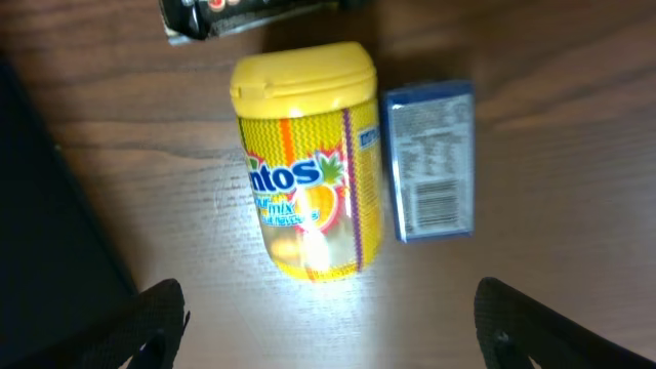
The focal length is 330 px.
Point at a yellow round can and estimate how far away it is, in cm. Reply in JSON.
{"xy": [301, 90], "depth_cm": 11.0}
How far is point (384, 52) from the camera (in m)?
0.155
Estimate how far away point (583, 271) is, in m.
0.202
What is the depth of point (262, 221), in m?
0.138
